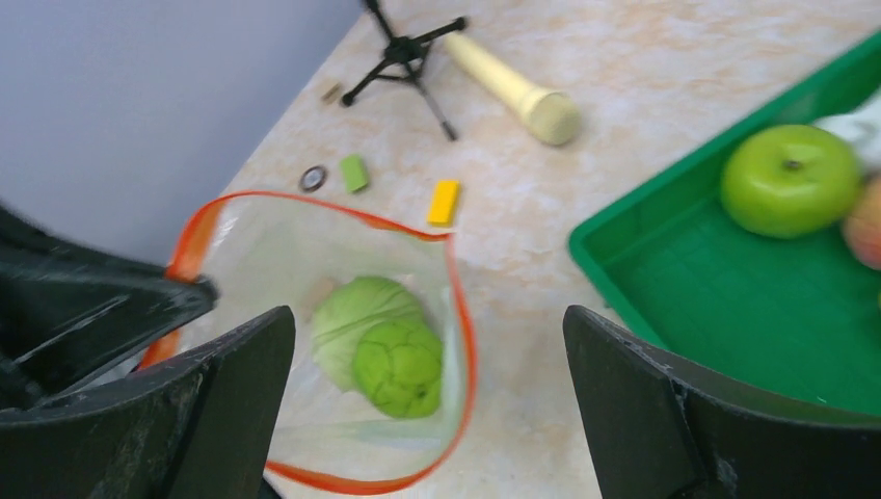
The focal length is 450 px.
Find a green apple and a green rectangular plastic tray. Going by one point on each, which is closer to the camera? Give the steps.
Green apple: at (791, 176), depth: about 28.9 cm
Green rectangular plastic tray: at (756, 304), depth: about 32.6 cm
Compare the depths: 28.9 < 32.6
Closer: green apple
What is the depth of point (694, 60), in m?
0.440
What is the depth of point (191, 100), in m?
0.624
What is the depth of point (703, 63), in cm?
43.5
